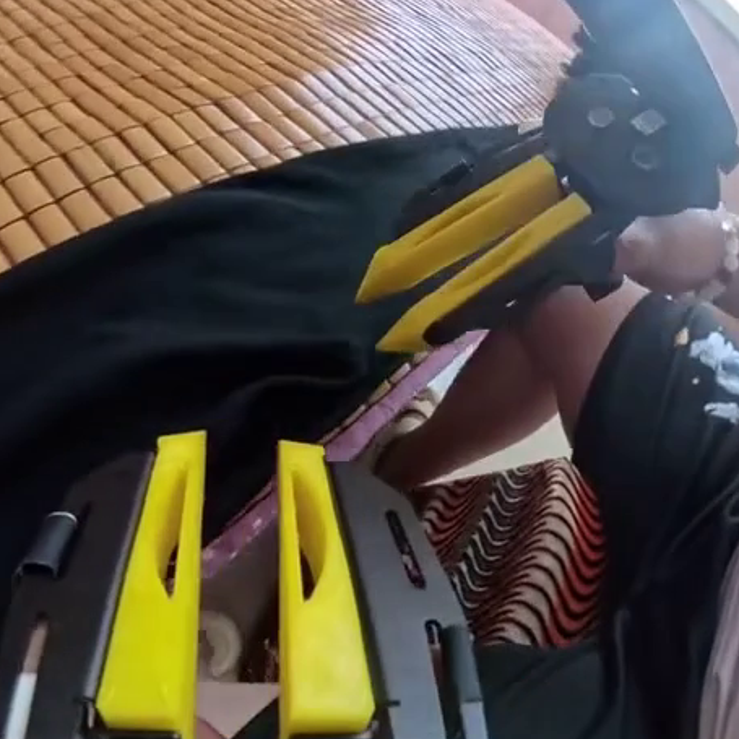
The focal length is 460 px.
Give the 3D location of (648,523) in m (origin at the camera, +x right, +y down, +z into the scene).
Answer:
(0.208, 0.100, 0.296)

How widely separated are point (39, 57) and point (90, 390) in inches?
14.63

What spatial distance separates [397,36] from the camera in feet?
1.782

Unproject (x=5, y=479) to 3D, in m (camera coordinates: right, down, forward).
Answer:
(-0.167, 0.048, 0.163)

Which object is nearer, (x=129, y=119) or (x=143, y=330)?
(x=143, y=330)

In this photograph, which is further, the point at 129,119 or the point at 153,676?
the point at 129,119

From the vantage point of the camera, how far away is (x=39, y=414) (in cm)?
17.7

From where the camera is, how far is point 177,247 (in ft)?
0.832

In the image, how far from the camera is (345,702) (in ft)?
0.186

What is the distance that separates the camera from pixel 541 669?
210 millimetres

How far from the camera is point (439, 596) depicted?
0.079 m

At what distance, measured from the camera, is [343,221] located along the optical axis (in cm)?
32.0

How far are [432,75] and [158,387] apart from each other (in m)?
0.516

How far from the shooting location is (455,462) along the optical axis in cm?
67.8

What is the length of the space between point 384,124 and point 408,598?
434mm

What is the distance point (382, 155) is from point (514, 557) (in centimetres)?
33.2

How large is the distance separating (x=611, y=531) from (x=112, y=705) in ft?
1.215

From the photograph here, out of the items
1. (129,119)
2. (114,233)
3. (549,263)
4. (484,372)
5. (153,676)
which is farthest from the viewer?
(484,372)

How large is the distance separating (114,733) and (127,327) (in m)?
0.211

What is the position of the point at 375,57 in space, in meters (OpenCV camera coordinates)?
(0.028, -0.365, 0.484)

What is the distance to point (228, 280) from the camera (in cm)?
26.0

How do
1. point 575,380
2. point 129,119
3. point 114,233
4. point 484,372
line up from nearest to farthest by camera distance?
point 114,233, point 129,119, point 575,380, point 484,372

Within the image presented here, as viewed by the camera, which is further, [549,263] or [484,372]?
[484,372]
